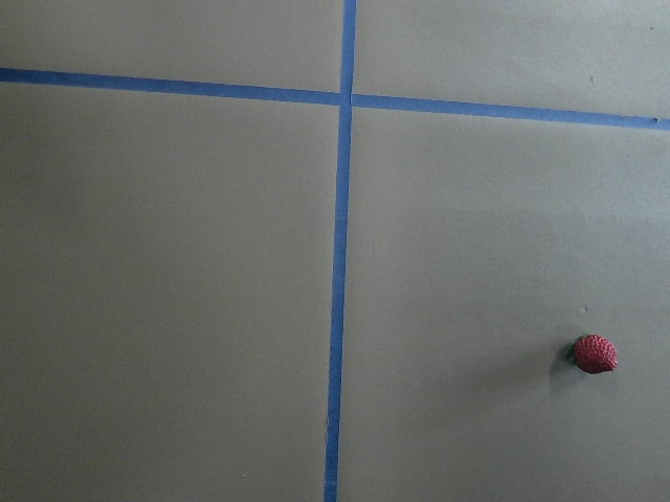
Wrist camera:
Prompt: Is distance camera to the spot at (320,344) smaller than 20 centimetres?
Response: No

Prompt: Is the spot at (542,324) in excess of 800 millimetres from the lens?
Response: No

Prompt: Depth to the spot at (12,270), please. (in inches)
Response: Maybe 13.8 inches.

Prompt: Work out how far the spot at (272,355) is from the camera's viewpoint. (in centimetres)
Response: I'd estimate 37.3 centimetres.

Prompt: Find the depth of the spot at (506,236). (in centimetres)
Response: 39.5 centimetres from the camera.

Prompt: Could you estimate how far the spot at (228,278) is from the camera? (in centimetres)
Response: About 36.9 centimetres.

